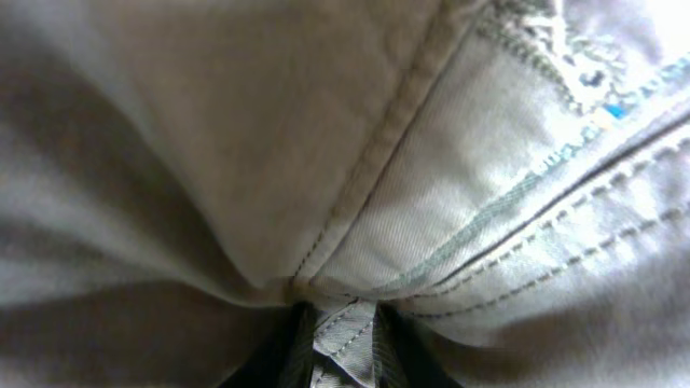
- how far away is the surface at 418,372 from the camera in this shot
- 59 mm from the camera.
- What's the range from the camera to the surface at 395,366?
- The surface at 395,366 sits about 70 mm away.
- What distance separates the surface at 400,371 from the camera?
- It's 65 mm away.
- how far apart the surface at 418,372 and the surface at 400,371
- I'd say 7 mm.
